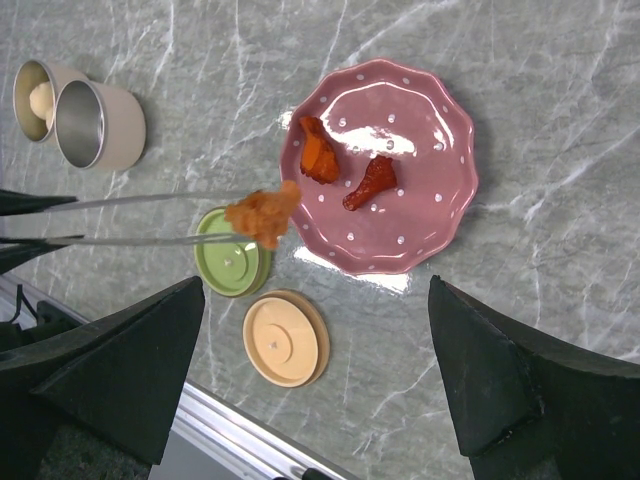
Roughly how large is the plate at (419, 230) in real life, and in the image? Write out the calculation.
True span: about 19.2 cm
Edge pixels: (376, 59), (381, 273)
Span in the image = sqrt((381 - 376)^2 + (273 - 59)^2) = 214 px
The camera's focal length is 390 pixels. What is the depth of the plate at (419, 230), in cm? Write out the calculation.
Distance from the camera = focal length * true span / span in the image = 390 * 19.2 / 214 = 35.0 cm
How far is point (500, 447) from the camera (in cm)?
8.6
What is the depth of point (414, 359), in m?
0.384
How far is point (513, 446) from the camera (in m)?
0.080
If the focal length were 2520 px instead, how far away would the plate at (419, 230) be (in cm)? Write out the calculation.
Distance from the camera = focal length * true span / span in the image = 2520 * 19.2 / 214 = 226.1 cm
